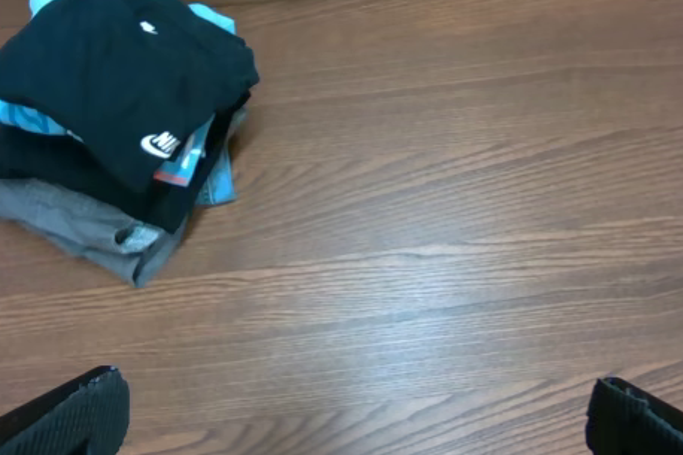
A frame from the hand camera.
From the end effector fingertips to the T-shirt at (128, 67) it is 15.8 inches.
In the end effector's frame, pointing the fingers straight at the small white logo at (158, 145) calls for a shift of 6.8 inches left and 2.0 inches down.
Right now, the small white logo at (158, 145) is 14.7 inches from the gripper tips.
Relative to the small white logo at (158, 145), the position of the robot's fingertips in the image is lower.
